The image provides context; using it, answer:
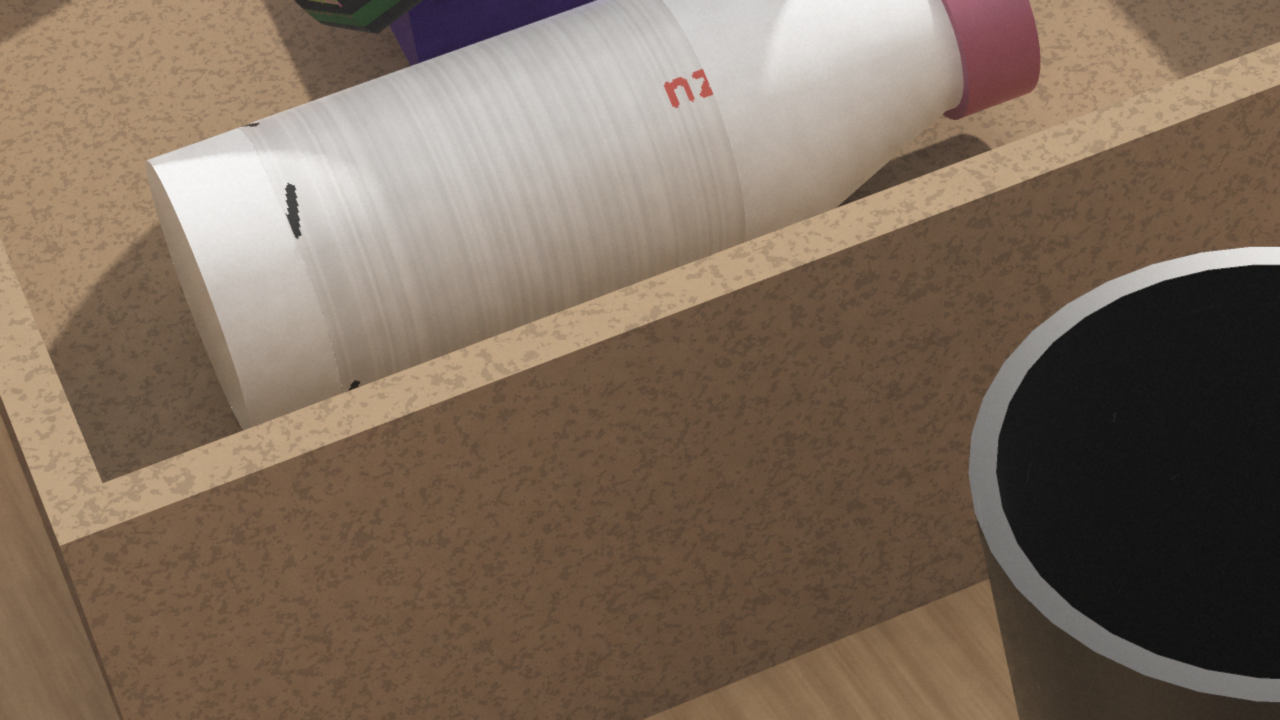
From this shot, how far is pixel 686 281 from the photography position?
0.404 m

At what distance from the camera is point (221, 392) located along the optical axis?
504 mm

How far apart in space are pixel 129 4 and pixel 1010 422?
28.2 cm

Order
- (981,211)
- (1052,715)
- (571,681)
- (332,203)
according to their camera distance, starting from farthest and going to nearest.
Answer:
1. (332,203)
2. (571,681)
3. (981,211)
4. (1052,715)

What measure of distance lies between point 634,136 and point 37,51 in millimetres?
150

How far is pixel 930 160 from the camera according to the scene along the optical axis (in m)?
0.524

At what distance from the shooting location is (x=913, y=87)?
1.628 feet

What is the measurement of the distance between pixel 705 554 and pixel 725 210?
0.243 feet

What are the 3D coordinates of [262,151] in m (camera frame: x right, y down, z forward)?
(-0.058, -0.032, 0.473)

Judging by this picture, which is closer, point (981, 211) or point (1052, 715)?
point (1052, 715)

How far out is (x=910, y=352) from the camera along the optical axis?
42.3 cm

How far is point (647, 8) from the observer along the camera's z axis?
48.8cm

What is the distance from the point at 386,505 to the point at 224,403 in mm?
107

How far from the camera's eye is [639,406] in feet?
1.339

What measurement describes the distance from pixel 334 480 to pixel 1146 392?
103mm

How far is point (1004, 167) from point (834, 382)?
0.037 meters

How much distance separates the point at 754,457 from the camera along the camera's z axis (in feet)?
1.389

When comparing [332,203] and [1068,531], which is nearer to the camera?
[1068,531]

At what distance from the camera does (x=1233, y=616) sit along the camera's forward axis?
1.286ft

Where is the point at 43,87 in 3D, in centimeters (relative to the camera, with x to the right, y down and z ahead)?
(-10.9, -5.0, 56.7)

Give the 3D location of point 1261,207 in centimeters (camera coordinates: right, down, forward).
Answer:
(8.7, -2.1, 43.2)

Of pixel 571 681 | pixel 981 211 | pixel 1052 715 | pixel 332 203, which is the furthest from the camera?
pixel 332 203

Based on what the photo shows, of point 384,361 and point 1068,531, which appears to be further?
point 384,361
